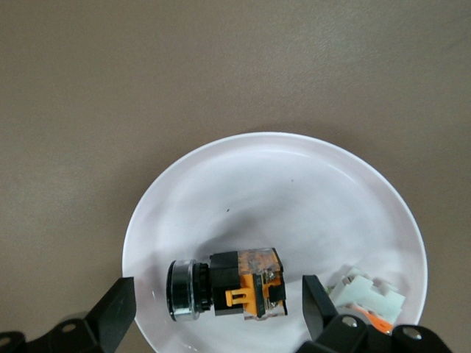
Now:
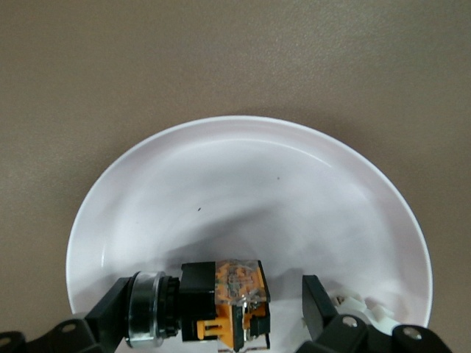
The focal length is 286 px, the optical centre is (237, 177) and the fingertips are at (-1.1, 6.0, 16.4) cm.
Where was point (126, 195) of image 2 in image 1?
[167, 202]
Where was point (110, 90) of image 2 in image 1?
[151, 117]
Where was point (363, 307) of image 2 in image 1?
[370, 284]
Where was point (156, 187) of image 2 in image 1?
[190, 195]
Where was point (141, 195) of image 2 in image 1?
[179, 202]
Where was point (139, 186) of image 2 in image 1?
[177, 195]
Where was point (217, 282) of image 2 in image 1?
[240, 263]
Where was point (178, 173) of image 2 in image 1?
[209, 182]
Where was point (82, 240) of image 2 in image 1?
[133, 241]
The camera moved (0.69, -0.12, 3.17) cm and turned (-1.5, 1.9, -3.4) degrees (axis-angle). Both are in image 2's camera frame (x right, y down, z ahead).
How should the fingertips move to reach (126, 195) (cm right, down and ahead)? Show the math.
Match in image 1: (167, 202)
Lens distortion: small
Corrected for the turn = (167, 202) rotated by (1.5, -1.9, 3.4) degrees = (156, 190)
Shift in x = 156 − 126 = 30 px
Pixels from centre = 156 − 237 = -81 px
Depth = (focal length × move right − pixels from centre × move ahead) ÷ shift = (286 × 0.69 − (-81) × 3.17) ÷ 30 = (197.34 − (-256.77)) ÷ 30 = 454.11 ÷ 30 = 15.1 cm
Right of the camera = (x − centre x) × depth ÷ focal length = (126 − 237) × 15.1 ÷ 286 = -5.9 cm
Down from the camera = (y − centre y) × depth ÷ focal length = (195 − 177) × 15.1 ÷ 286 = 1.0 cm
From the fingertips = (right, down, depth) − fingertips = (-5.9, 1.0, 15.1) − (-1.1, 6.0, 16.4) = (-4.8, -5.0, -1.3) cm
If I closed now, would that point be between the fingertips? no
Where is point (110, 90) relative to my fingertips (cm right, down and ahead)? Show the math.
Match in image 1: (151, 117)
Lens distortion: small
Corrected for the turn = (151, 117) rotated by (1.5, -1.9, 3.4) degrees = (144, 103)
Shift in x = 144 − 110 = 34 px
Pixels from centre = 144 − 237 = -93 px
Depth = (focal length × move right − pixels from centre × move ahead) ÷ shift = (286 × 0.69 − (-93) × 3.17) ÷ 34 = (197.34 − (-294.81)) ÷ 34 = 492.15 ÷ 34 = 14.5 cm
Right of the camera = (x − centre x) × depth ÷ focal length = (110 − 237) × 14.5 ÷ 286 = -6.4 cm
Down from the camera = (y − centre y) × depth ÷ focal length = (90 − 177) × 14.5 ÷ 286 = -4.4 cm
From the fingertips = (right, down, depth) − fingertips = (-6.4, -4.4, 14.5) − (-1.1, 6.0, 16.4) = (-5.3, -10.4, -1.9) cm
If I closed now, would that point be between the fingertips? no
